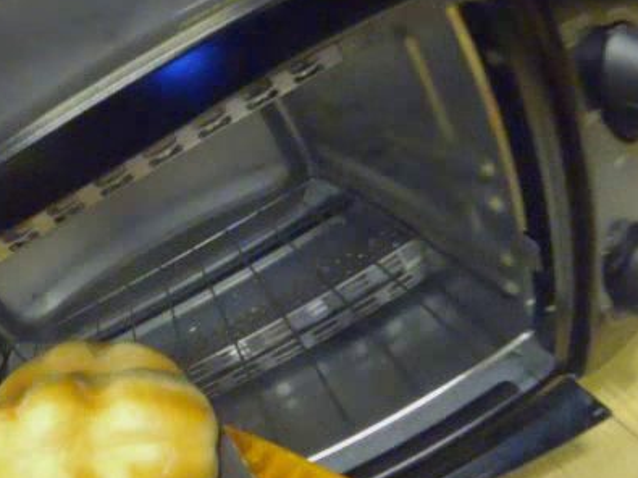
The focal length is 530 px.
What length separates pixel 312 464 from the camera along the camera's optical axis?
0.13m

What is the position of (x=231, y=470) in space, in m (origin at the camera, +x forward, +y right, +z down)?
(0.121, -0.017, 0.068)

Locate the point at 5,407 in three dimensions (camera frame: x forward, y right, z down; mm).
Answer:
(108, -77, 52)

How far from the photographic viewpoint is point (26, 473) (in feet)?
0.32

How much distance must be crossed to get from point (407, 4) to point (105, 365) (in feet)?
0.43

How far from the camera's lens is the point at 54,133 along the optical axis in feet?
0.27

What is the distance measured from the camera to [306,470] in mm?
122

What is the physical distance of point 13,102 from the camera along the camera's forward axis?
488mm

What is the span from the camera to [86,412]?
11.1cm

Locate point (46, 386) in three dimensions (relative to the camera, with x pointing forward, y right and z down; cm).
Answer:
(11.3, -6.7, 4.4)

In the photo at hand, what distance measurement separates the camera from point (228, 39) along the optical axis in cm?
8.5

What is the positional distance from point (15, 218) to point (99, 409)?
0.06 m

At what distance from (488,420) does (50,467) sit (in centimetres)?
15.1

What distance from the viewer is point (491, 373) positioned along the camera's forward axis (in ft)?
0.62

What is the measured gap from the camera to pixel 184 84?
86mm
